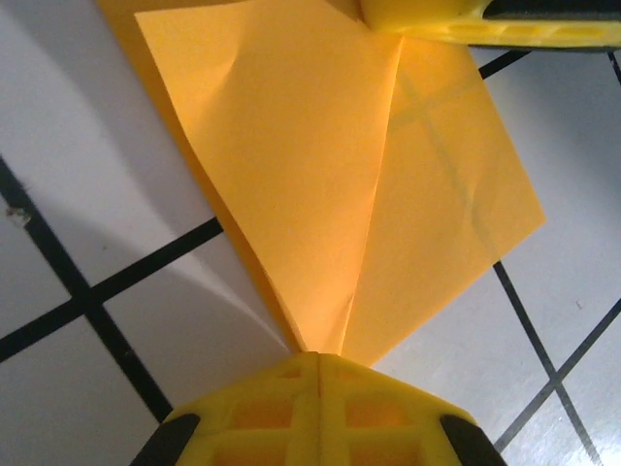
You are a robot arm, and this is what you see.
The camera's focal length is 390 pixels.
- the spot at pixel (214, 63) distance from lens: 9 centimeters
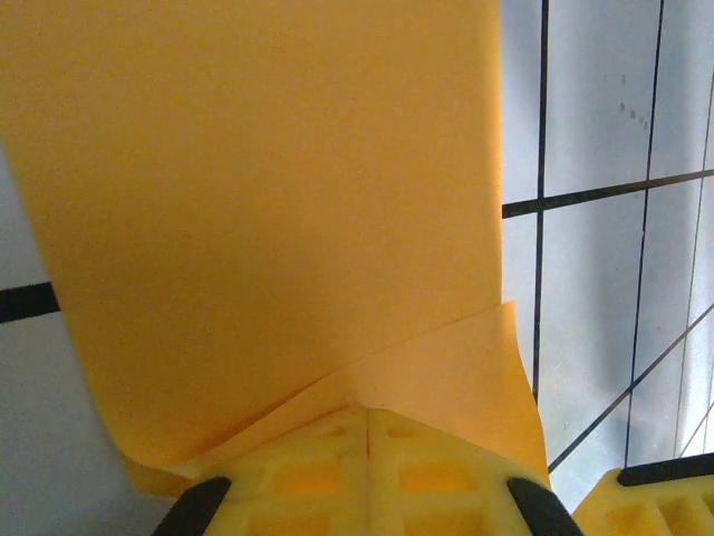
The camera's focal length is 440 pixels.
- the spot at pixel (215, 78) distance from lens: 7 centimeters
